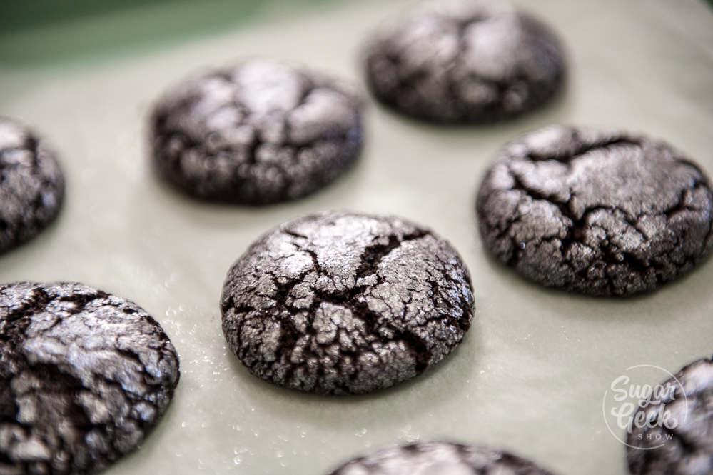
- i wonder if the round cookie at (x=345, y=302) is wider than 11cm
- No
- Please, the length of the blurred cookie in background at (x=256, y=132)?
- Probably 6.0cm.
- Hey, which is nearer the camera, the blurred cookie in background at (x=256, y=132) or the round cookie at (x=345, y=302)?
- The round cookie is closer to the camera.
